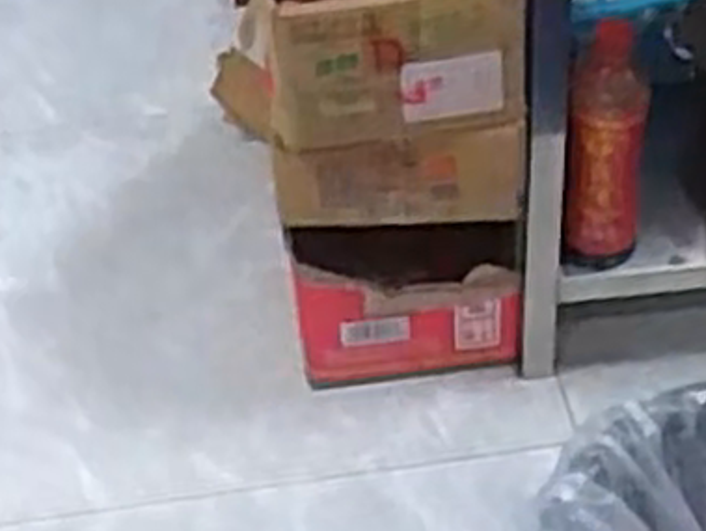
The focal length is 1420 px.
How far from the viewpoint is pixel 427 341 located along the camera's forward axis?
70.46 inches

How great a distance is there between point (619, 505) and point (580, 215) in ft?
1.98

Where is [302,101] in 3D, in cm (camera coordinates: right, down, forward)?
(-5.2, -16.9, 147.1)

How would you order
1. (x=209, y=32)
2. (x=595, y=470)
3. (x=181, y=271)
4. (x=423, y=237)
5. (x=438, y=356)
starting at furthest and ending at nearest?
(x=209, y=32) → (x=181, y=271) → (x=438, y=356) → (x=423, y=237) → (x=595, y=470)

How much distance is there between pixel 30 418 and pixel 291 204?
0.53 meters

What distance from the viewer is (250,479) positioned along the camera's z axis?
1.72 meters

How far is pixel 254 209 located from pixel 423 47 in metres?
0.65

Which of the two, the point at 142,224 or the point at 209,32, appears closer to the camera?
the point at 142,224

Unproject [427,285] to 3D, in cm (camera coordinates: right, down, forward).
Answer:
(9.0, 2.5, 172.4)

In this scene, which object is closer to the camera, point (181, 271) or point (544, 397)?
point (544, 397)

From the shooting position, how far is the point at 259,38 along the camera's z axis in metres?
2.13

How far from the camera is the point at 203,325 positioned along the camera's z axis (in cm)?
192.4

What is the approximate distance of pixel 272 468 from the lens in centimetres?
173.2

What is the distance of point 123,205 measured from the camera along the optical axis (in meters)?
2.09

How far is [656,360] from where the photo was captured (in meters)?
1.80

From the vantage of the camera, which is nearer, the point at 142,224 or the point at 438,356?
the point at 438,356

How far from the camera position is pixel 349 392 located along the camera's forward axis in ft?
6.00

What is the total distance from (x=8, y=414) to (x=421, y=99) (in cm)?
77.5

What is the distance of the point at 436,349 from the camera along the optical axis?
1799mm

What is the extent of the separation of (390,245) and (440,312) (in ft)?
0.47

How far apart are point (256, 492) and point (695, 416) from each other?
69.7cm

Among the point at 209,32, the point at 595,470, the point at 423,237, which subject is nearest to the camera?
the point at 595,470

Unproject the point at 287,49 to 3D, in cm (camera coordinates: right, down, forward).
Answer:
(-6.7, -22.0, 145.0)
